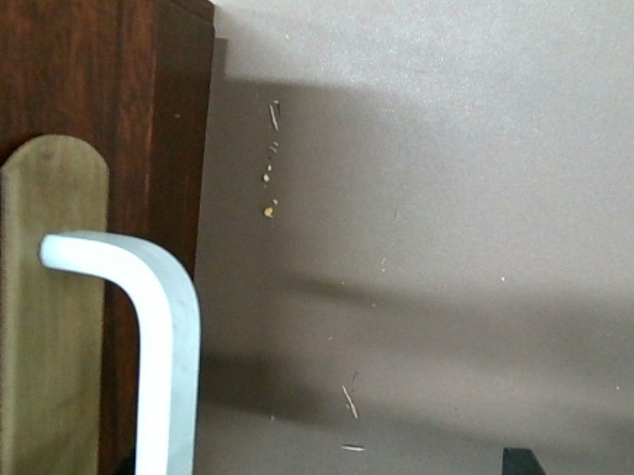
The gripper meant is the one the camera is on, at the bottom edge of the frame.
Question: Can you tell me how I should move the hand, sideways, vertically and forward or back, to get to the handle at pixel (168,373), in inches?
Answer: left 1.3, then up 1.6, then back 1.7

